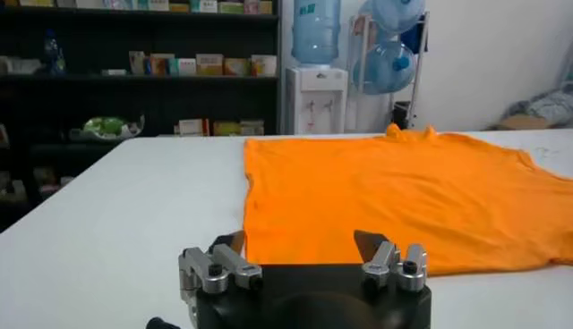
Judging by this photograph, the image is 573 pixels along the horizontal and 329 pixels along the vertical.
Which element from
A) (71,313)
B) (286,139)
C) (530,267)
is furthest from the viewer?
(286,139)

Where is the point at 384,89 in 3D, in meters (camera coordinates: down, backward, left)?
(-0.439, -1.665, -0.540)

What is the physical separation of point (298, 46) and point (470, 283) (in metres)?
1.549

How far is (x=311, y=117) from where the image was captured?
1.658 m

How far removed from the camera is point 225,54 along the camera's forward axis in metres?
1.794

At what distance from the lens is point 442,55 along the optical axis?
201.2 cm

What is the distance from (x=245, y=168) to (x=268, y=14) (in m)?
1.347

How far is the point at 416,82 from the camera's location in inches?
66.45

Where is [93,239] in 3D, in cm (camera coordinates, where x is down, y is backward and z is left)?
(8.0, -32.5, 21.8)

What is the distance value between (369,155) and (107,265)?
0.461 meters

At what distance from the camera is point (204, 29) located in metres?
1.723

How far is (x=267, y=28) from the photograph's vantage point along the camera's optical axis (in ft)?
5.782

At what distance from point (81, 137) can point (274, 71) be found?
3.744 feet

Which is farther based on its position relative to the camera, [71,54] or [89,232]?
[71,54]

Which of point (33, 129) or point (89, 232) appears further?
point (33, 129)

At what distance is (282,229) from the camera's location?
34.2 cm

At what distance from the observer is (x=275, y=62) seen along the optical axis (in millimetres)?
1614

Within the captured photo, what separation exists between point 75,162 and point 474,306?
2253mm

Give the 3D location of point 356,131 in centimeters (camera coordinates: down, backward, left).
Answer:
(-25.6, -213.1, -48.8)

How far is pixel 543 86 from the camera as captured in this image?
222.0 cm

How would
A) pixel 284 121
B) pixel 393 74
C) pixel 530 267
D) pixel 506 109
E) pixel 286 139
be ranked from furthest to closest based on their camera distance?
pixel 506 109
pixel 284 121
pixel 393 74
pixel 286 139
pixel 530 267

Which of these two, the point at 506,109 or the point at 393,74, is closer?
the point at 393,74

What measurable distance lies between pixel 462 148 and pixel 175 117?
1.696 m
